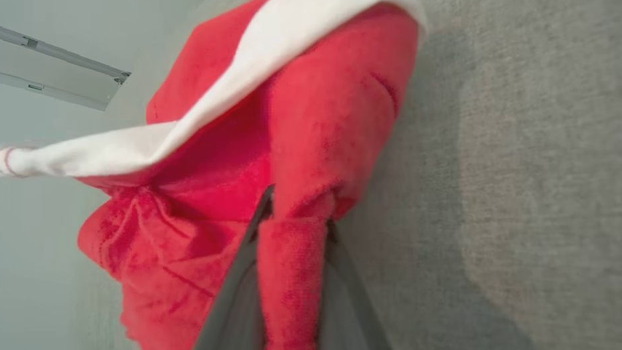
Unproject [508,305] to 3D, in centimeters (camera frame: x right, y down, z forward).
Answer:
(5.3, 3.5, 9.3)

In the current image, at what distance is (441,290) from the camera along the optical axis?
10.5 cm

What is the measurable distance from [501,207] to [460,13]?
6.6 centimetres

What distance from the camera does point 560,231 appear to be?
88 mm

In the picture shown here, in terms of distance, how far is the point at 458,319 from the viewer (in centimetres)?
10.1

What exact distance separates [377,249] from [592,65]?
3.16 inches

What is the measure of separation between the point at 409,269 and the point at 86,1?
2.888 feet

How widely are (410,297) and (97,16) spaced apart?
0.918 meters

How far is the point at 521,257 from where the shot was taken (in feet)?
0.304

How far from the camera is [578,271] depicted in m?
0.085

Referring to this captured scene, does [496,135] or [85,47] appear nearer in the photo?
[496,135]

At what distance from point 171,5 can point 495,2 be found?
0.785 meters

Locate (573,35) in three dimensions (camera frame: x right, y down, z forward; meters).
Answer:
(0.071, -0.038, 0.092)

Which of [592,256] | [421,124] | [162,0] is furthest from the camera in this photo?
[162,0]

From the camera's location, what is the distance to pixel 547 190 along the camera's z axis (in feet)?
0.298

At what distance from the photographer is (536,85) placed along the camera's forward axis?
0.096m

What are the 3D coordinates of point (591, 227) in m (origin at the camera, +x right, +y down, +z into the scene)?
(0.068, 0.013, 0.084)

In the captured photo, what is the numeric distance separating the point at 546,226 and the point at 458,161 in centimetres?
2.9

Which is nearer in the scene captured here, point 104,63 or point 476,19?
point 476,19

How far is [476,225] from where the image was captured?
0.331ft

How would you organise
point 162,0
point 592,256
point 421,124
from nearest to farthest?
point 592,256 < point 421,124 < point 162,0

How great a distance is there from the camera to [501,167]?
0.099 meters

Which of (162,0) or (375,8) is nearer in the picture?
(375,8)
